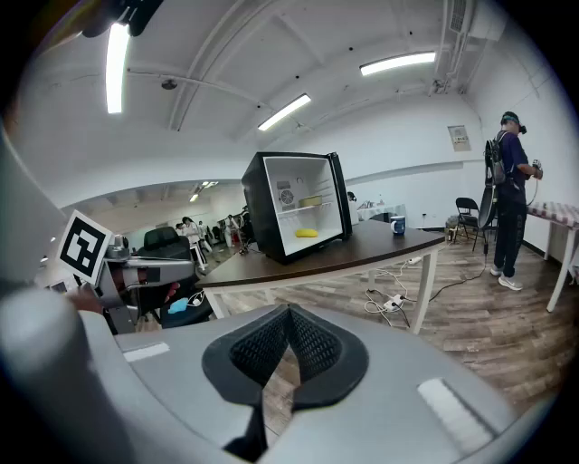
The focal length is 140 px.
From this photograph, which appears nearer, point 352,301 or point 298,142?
point 352,301

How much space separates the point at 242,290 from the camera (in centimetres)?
56.6

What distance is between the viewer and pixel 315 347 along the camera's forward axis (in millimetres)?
74

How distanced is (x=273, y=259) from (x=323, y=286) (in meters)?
1.187

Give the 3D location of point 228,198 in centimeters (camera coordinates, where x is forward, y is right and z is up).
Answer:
(525.5, -250.3, 145.8)

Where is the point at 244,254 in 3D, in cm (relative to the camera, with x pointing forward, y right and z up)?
(95.9, -32.4, -15.1)

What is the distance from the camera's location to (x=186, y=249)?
120.8 cm

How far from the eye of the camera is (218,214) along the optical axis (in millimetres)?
5262

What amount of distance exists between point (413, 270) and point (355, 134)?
10.543ft

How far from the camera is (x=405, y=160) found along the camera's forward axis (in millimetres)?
2270

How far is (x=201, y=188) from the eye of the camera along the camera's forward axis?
4796 millimetres

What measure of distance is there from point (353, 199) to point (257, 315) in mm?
3540

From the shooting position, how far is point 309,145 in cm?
352.2

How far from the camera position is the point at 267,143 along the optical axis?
379.9 centimetres

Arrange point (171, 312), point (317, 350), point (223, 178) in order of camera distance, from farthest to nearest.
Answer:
point (223, 178), point (171, 312), point (317, 350)

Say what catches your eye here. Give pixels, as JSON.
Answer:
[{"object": "fridge", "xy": [294, 207]}]

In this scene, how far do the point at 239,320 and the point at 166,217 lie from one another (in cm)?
605.2

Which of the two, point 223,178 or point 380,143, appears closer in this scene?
point 380,143
